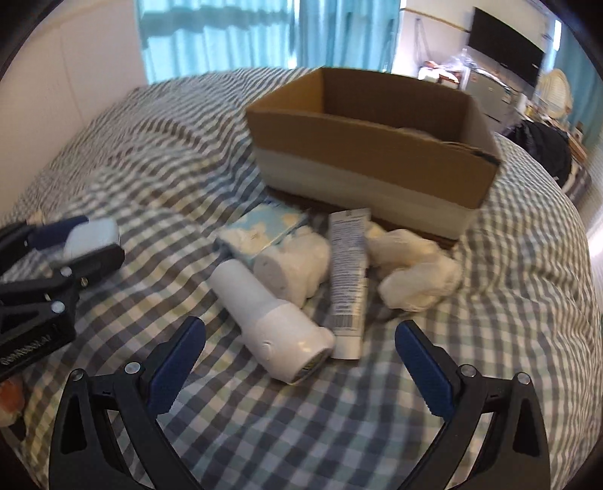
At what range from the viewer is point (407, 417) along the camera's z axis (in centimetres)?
9.0

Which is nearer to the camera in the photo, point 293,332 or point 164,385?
point 164,385

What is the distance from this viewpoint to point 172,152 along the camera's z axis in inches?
10.18

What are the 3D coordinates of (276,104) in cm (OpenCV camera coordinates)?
(-2.6, -15.7, 20.8)

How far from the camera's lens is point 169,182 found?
0.747ft

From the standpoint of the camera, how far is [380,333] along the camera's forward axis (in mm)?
154

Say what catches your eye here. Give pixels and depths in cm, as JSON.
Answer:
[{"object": "tissue pack", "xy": [264, 230], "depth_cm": 20.0}, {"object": "tube", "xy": [347, 279], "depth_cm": 16.3}]

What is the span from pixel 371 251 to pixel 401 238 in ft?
0.085

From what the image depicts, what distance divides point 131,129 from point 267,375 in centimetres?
44.0

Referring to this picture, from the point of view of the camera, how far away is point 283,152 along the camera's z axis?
0.628 ft

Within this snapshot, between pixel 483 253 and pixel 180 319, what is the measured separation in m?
0.292

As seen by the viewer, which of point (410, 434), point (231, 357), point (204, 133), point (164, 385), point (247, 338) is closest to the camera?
point (164, 385)

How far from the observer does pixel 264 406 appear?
0.387 feet

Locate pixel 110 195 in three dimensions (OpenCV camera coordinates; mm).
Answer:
(-209, -63, 185)

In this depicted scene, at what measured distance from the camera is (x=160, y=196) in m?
0.214

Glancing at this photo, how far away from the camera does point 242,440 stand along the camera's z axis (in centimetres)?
9.7

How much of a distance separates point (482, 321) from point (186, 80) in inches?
35.99
